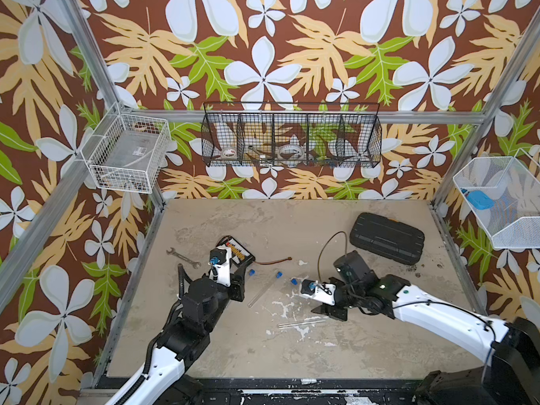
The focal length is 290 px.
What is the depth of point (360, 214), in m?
1.112
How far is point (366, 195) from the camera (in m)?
1.252
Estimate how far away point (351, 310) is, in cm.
93.1
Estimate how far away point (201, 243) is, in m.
1.094
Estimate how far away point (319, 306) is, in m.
0.747
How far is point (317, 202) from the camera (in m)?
1.238
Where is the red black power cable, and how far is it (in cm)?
(290, 258), 104.8 cm
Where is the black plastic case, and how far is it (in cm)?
(372, 233), 105.0 cm
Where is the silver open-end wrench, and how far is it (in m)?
(194, 264), 1.031 m
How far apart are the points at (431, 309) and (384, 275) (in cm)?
48.9
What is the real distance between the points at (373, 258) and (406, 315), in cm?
49.6
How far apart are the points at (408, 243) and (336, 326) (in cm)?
39.6
